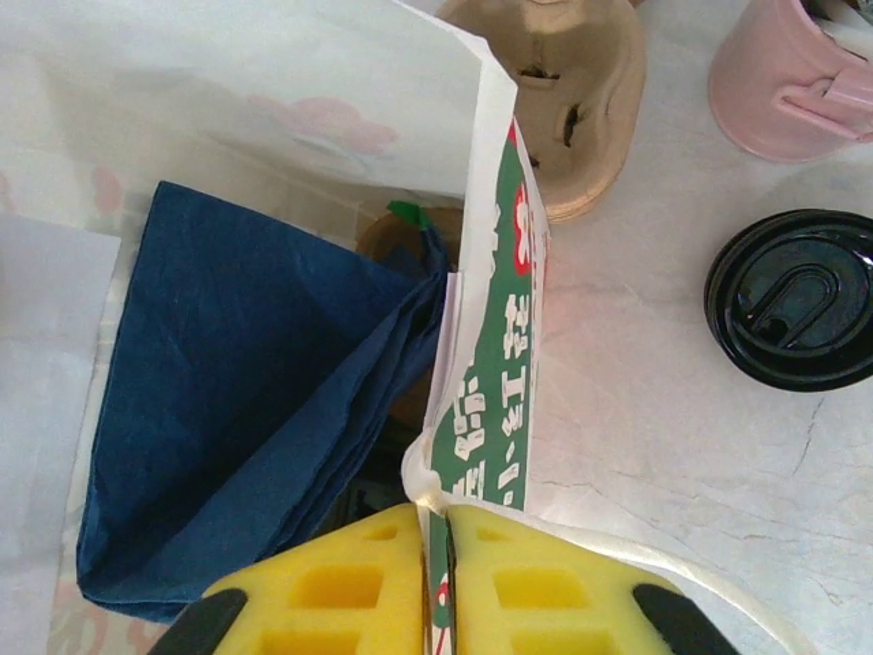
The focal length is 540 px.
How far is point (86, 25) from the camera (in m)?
0.107
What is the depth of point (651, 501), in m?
0.322
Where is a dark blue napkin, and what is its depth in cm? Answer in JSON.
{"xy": [268, 347], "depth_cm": 19.5}
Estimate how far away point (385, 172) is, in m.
0.196
